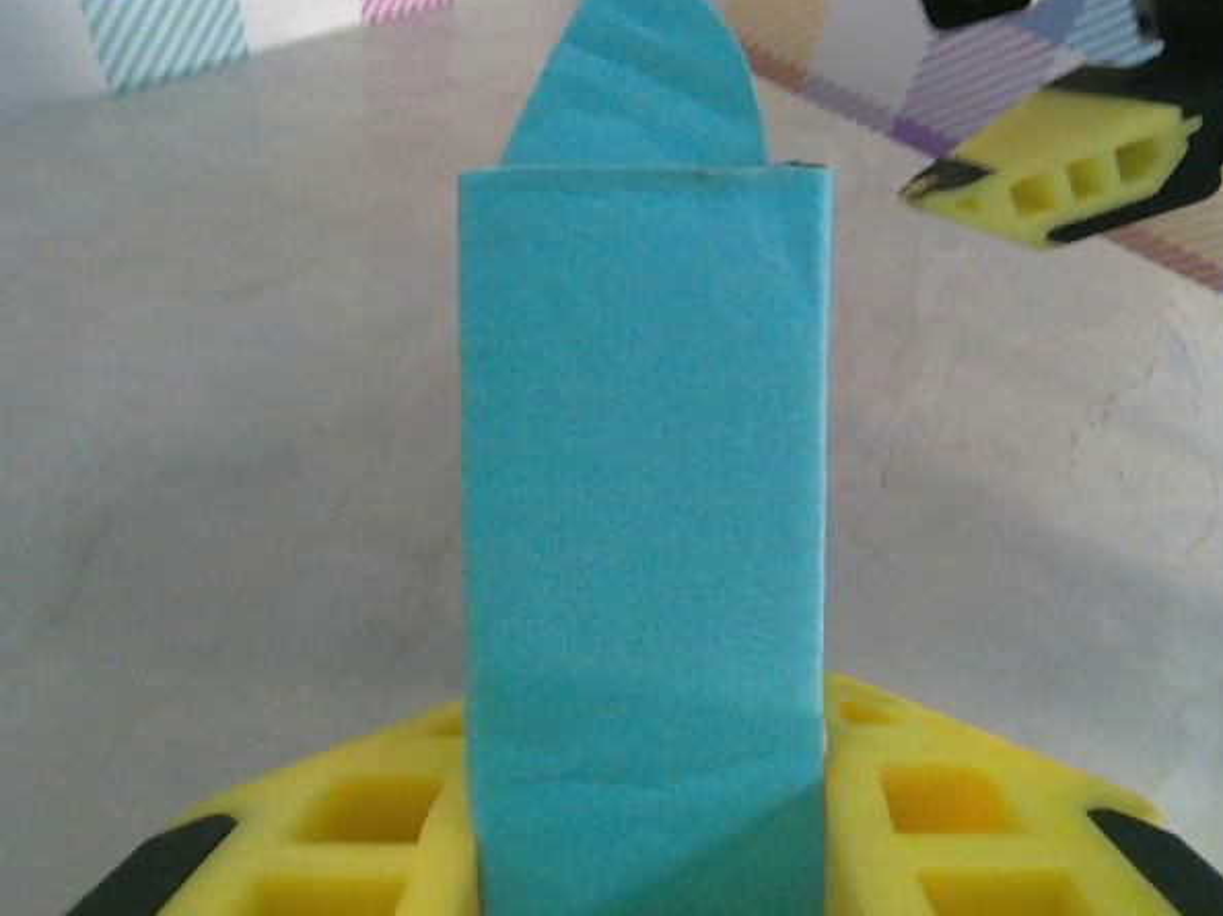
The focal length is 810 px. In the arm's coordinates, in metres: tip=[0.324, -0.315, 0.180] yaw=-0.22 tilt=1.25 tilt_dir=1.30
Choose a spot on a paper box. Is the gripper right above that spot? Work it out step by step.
Paper box: at (639, 484)
Spot straight below the gripper: (654, 730)
Gap right in the picture ~ -0.007 m
Gap up in the picture ~ 0.001 m
Picture right, in the arm's axes = (cos(yaw), sin(yaw)) = (cos(-0.22), sin(-0.22)) = (0.976, -0.218)
Picture up, in the arm's axes = (-sin(yaw), cos(yaw)) = (0.218, 0.976)
Move = gap right * picture right + gap up * picture up = -0.007 * (0.976, -0.218) + 0.001 * (0.218, 0.976) = (-0.007, 0.003) m
New position = tip + move = (0.324, -0.315) + (-0.007, 0.003) = (0.317, -0.312) m
Length of the move = sqrt((-0.007)**2 + 0.003**2) = 0.008 m
Lined up (within 0.02 m)? 0.008 < 0.02, so yes
